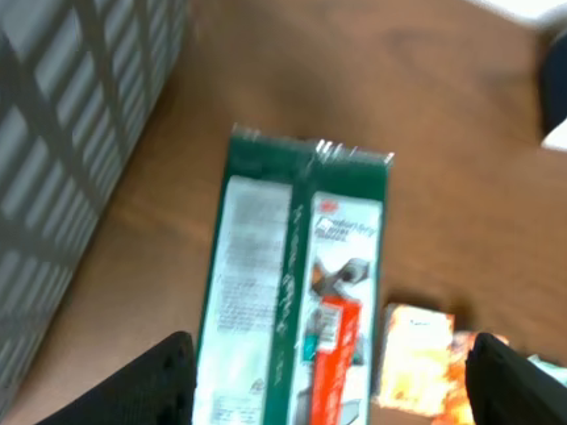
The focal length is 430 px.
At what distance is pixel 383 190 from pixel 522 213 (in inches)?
6.03

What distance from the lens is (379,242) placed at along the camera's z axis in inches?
14.19

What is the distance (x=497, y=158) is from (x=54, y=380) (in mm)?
420

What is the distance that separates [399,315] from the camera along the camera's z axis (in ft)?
1.08

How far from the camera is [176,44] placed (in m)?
0.31

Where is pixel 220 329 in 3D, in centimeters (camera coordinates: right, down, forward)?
(-4.5, 8.5, 32.0)

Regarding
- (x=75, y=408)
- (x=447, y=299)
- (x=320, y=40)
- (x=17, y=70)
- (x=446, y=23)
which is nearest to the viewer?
(x=75, y=408)

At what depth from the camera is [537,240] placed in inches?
15.64

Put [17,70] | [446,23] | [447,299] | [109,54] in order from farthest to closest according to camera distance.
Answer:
[446,23] → [447,299] → [109,54] → [17,70]

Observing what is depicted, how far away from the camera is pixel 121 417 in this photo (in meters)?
0.07

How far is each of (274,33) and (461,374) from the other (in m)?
0.34

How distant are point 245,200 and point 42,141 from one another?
0.20 meters

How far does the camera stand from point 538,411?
0.06 metres

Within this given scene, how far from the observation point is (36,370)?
0.998 ft

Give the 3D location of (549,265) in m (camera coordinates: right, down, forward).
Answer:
(0.261, 0.052, 0.393)

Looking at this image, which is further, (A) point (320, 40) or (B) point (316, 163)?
(A) point (320, 40)

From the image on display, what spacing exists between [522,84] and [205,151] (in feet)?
1.14

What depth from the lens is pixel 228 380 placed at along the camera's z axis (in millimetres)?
311

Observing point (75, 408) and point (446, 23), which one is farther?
point (446, 23)

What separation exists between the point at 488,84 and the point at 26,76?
1.417ft

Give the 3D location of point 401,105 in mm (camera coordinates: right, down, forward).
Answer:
(116, -104, 406)

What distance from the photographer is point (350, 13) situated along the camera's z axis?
42.0 centimetres

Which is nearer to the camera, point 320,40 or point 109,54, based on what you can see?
point 109,54
